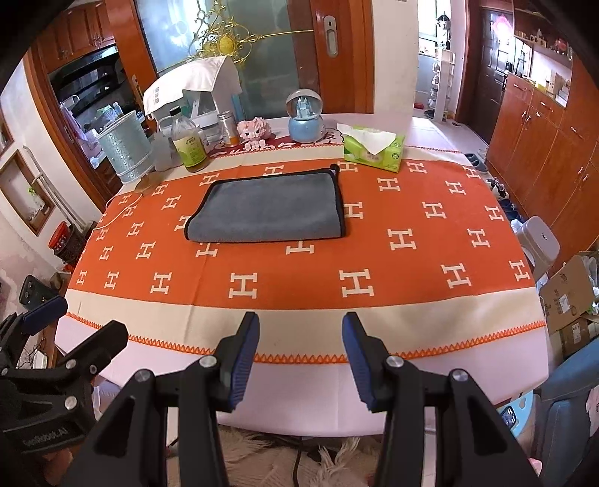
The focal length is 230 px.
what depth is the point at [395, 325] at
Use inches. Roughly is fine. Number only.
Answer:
11
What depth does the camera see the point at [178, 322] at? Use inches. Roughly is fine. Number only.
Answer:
13
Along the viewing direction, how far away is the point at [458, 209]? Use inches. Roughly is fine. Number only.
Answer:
15
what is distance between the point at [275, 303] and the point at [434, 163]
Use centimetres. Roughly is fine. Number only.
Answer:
52
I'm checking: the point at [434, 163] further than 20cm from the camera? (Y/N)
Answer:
Y.
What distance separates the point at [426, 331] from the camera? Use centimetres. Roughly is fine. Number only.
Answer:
28
